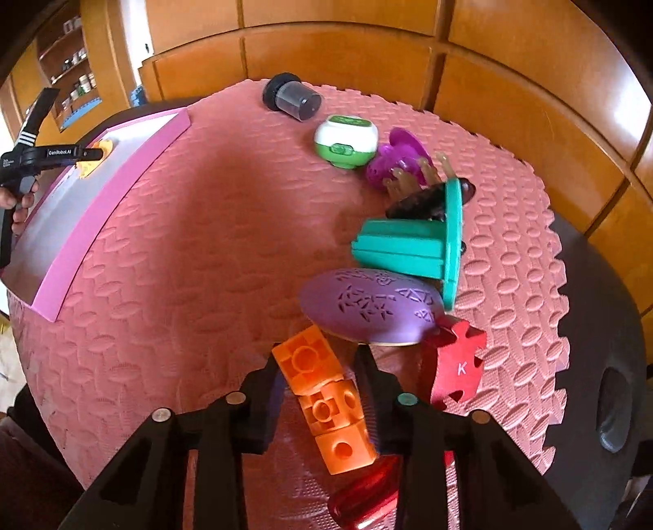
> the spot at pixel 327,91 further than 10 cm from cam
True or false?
true
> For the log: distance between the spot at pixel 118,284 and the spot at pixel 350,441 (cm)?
18.4
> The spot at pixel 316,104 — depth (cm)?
24.1
